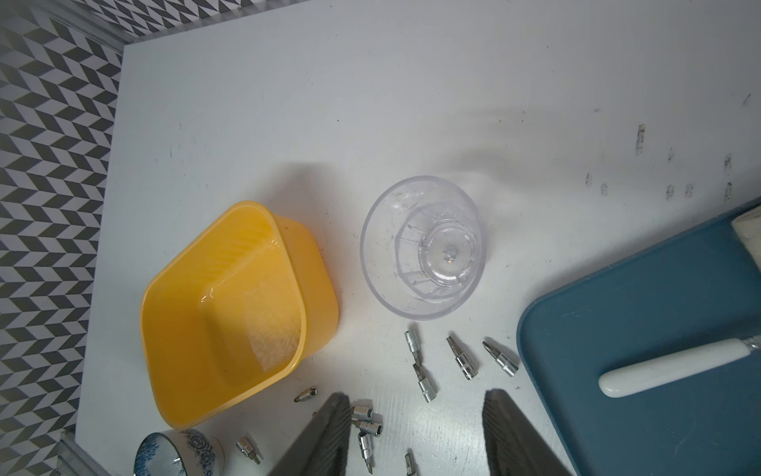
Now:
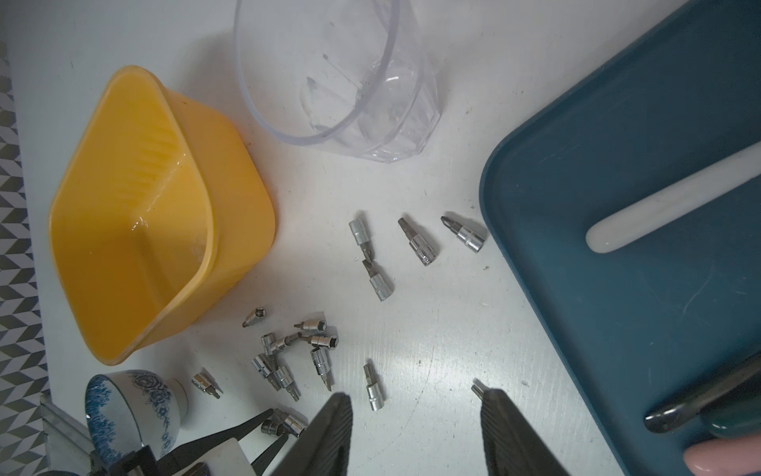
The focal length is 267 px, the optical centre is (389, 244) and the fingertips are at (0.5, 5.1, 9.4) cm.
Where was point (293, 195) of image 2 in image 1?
[356, 297]
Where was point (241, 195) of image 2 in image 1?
[320, 303]
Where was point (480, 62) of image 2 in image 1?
[518, 233]
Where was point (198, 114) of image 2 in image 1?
[295, 238]
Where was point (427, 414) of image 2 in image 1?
out of view
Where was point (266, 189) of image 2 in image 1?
[333, 289]
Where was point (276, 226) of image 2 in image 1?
[338, 321]
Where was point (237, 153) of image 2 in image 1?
[318, 263]
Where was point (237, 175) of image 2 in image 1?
[318, 285]
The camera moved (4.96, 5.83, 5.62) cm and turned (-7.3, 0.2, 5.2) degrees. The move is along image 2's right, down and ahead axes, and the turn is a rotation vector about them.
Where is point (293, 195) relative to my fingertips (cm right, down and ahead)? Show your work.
In image 1: (356, 297)
Lens distortion: small, but non-square pixels can throw off triangulation
Depth by eye ≈ 22.9 cm
Right of the camera ≈ -8.2 cm
Down from the camera ≈ -3.9 cm
Offset = (right, down, depth) - fingertips = (-8.2, -3.9, 22.9) - (0.5, 5.1, 9.4) = (-8.7, -9.0, 13.5) cm
Would the fingertips close on that exact spot? no
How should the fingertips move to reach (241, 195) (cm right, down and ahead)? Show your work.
In image 1: (320, 303)
Lens distortion: small
Corrected for the turn = (320, 303) rotated by (7.3, -0.2, -5.2) degrees = (324, 274)
Parallax in x = 324 - 241 = 83 px
Pixels from centre = 324 - 389 = -65 px
Depth = (focal length * move right - pixels from centre * move ahead) / parallax = (267 * 4.96 - (-65) * 5.62) / 83 = (1324.32 - (-365.3)) / 83 = 1689.62 / 83 = 20.4 cm
Right of the camera ≈ -11.4 cm
Down from the camera ≈ -3.5 cm
Offset = (right, down, depth) - fingertips = (-11.4, -3.5, 20.4) - (0.5, 5.1, 9.4) = (-11.9, -8.6, 11.0) cm
Would the fingertips close on that exact spot? no
